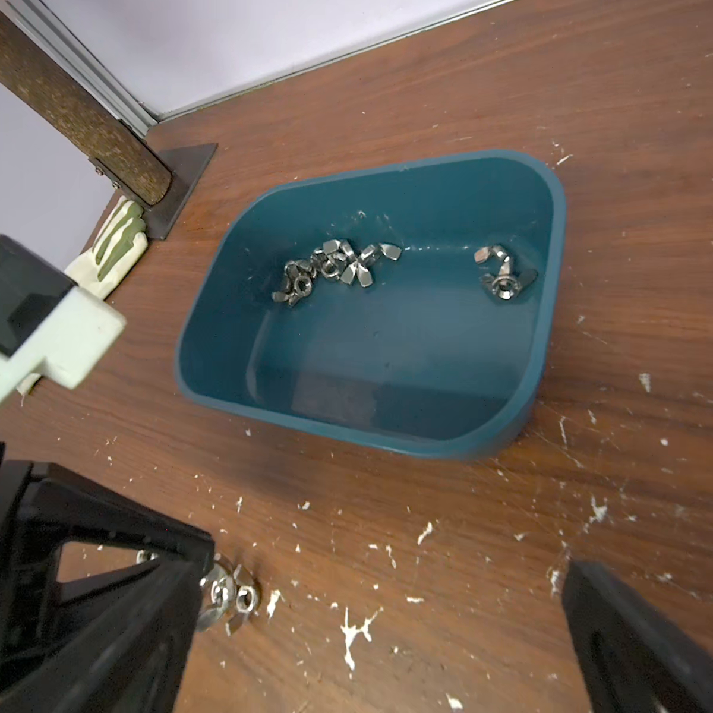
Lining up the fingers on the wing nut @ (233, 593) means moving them 8.6 cm to the left and 15.5 cm down.
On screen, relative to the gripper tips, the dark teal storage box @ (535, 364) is higher.
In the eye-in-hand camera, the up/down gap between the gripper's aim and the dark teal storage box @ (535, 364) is 1.1 cm up.
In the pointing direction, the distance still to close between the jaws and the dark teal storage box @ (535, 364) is 8.8 cm.
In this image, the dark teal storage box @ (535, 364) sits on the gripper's right.
